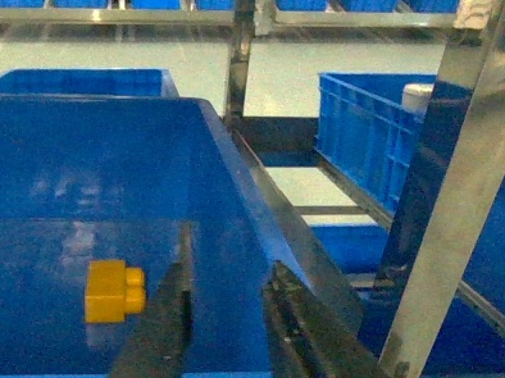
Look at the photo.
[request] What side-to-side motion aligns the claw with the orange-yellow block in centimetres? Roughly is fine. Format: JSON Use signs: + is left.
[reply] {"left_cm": 7}
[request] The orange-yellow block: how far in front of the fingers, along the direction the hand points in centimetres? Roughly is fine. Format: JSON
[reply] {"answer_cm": 29}
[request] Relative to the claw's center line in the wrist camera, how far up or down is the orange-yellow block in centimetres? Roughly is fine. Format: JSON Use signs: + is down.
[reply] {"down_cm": 28}
